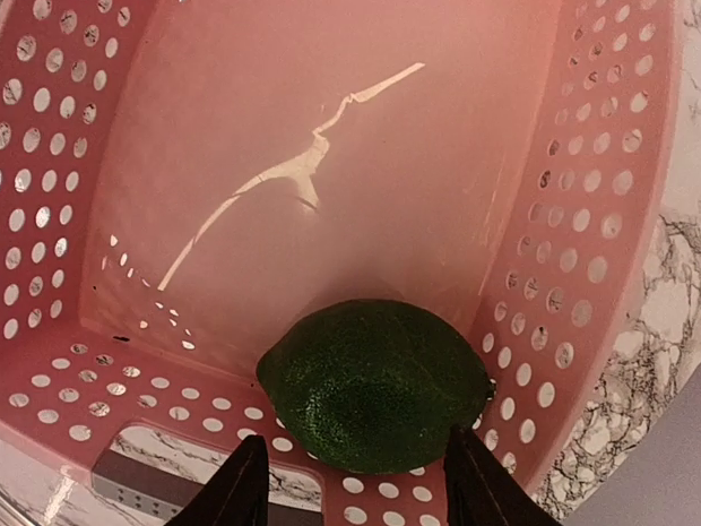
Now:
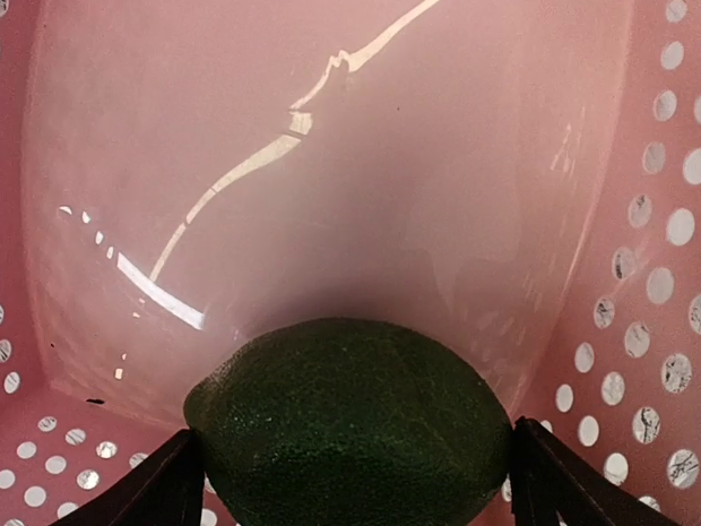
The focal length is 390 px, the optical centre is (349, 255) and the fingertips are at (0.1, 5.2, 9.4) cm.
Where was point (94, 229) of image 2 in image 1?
[150, 201]
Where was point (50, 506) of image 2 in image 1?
[84, 403]
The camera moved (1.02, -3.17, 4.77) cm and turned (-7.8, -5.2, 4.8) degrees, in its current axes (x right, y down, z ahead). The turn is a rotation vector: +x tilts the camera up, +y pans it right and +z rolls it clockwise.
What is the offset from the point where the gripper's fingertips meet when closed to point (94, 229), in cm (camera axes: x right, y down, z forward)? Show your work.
In image 1: (150, 201)
Lens distortion: too large to triangulate
Depth ≈ 10.4 cm
Right of the camera ≈ -8.0 cm
Down from the camera ≈ -0.8 cm
Offset = (right, down, depth) - fingertips = (-8.0, -0.8, 10.4) - (0.1, 5.2, 9.4) = (-8.1, -6.0, 1.0) cm
Is that point where the fingertips would close? no
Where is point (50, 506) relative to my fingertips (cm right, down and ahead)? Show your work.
In image 1: (84, 403)
Lens distortion: too large to triangulate
Depth ≈ 7.7 cm
Right of the camera ≈ -9.1 cm
Down from the camera ≈ 7.7 cm
Offset = (right, down, depth) - fingertips = (-9.1, 7.7, 7.7) - (0.1, 5.2, 9.4) = (-9.2, 2.5, -1.7) cm
Is that point where the fingertips would close? no
